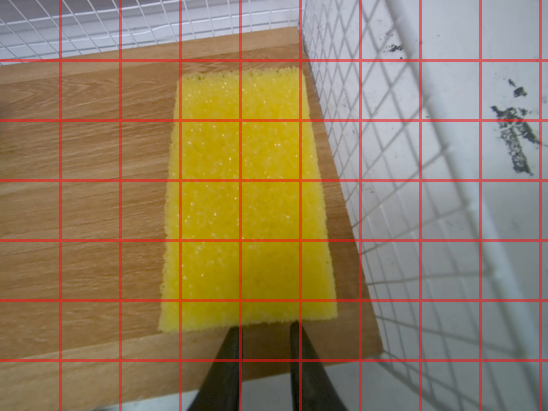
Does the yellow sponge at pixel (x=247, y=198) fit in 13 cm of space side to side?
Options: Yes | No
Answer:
Yes
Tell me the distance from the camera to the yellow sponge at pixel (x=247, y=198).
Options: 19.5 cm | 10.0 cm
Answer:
10.0 cm
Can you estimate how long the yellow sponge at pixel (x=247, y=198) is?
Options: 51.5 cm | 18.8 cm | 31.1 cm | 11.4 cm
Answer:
11.4 cm
